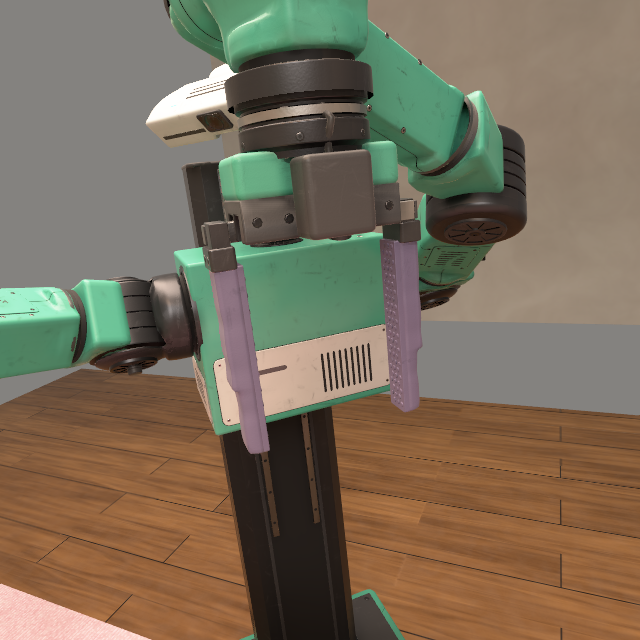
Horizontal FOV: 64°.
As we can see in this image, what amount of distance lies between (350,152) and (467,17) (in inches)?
150.24

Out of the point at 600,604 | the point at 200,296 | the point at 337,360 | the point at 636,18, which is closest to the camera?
the point at 200,296

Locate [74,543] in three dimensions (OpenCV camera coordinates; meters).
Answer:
(-0.889, 0.809, 1.834)

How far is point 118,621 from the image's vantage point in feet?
4.83

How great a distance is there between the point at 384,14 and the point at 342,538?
3681 mm

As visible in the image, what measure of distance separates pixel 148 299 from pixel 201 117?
209 mm

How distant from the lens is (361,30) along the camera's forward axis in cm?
22.4

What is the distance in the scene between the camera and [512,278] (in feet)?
12.17

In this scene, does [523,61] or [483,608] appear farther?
[523,61]

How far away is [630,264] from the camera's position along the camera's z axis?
337.8cm

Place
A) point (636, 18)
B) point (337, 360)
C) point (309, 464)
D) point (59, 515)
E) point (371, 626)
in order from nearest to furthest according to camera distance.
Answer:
1. point (337, 360)
2. point (309, 464)
3. point (371, 626)
4. point (59, 515)
5. point (636, 18)

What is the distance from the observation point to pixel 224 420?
1.973 ft

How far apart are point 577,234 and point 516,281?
1.658 feet

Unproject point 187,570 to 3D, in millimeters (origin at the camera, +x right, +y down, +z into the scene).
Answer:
(-430, 813, 1643)

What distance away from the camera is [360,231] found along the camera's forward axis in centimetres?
22.5

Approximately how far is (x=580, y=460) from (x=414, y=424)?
72.0cm

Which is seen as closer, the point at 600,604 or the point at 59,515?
the point at 600,604

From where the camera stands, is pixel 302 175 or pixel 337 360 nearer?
pixel 302 175

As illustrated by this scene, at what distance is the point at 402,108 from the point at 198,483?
2054mm

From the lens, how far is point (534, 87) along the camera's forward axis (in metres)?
3.32

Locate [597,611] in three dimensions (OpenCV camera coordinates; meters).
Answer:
(0.735, 0.772, 1.341)

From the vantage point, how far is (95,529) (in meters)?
1.90

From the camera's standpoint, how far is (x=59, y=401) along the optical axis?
3.20 metres
